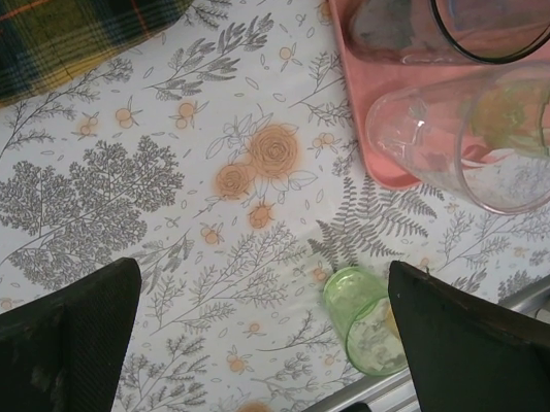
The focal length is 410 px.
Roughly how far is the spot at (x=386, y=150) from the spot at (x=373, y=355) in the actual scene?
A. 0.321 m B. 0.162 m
B. 0.162 m
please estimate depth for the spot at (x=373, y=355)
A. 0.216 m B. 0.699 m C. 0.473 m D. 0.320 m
D. 0.320 m
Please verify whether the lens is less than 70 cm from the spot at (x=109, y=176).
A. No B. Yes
B. Yes
